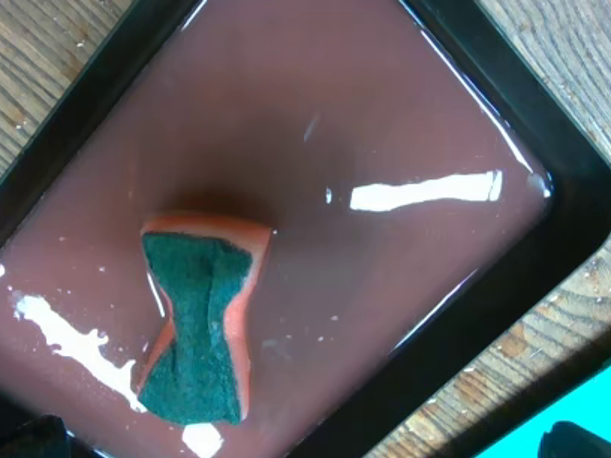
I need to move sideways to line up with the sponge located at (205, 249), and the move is 0.04 m to the left.
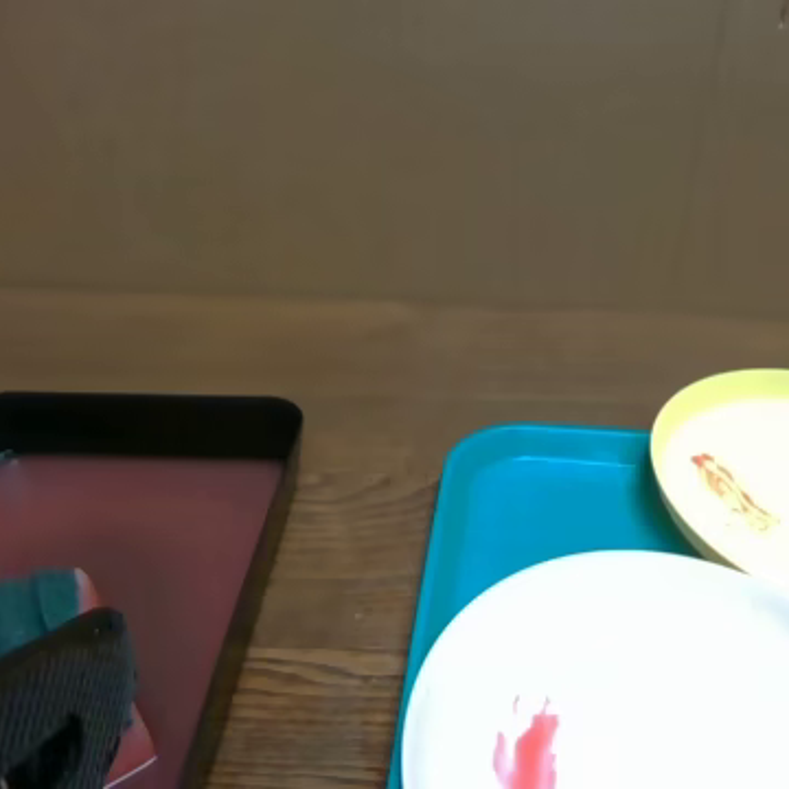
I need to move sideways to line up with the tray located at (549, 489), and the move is 0.04 m to the right.
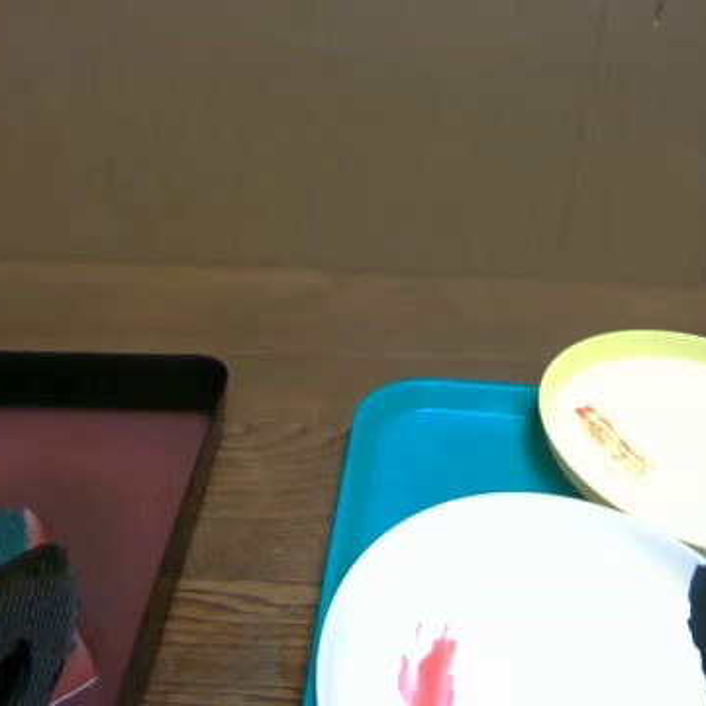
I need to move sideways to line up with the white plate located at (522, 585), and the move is 0.06 m to the right.
